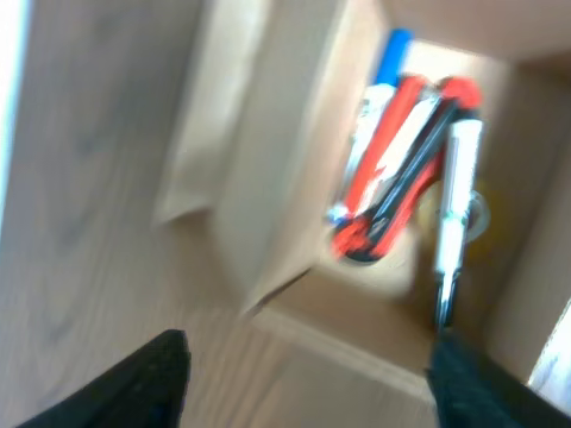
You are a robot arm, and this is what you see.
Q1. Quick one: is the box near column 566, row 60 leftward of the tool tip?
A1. no

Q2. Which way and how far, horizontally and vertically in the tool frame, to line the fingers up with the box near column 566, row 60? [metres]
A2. 0.142 m to the right, 0.056 m up

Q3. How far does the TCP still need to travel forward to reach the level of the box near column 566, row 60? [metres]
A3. approx. 0.151 m

